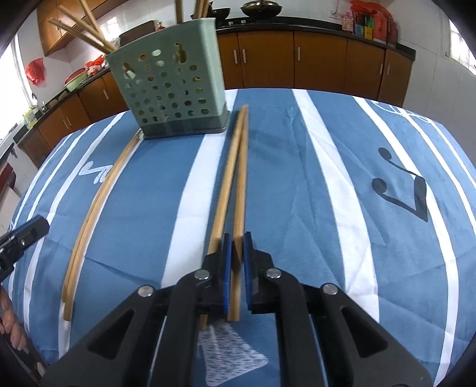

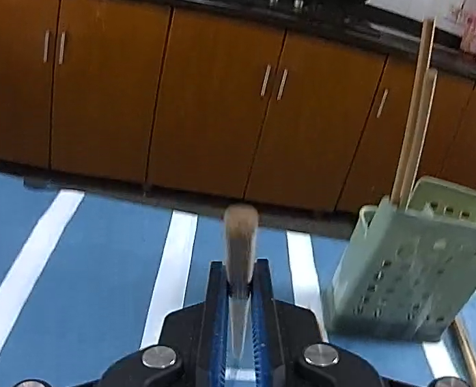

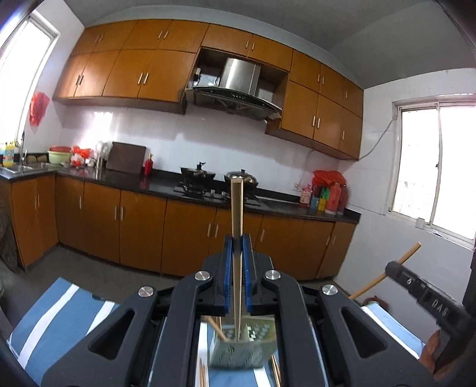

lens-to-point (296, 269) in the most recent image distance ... 163.1 cm
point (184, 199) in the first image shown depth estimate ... 16.1 cm
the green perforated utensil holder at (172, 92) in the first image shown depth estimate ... 17.9 cm
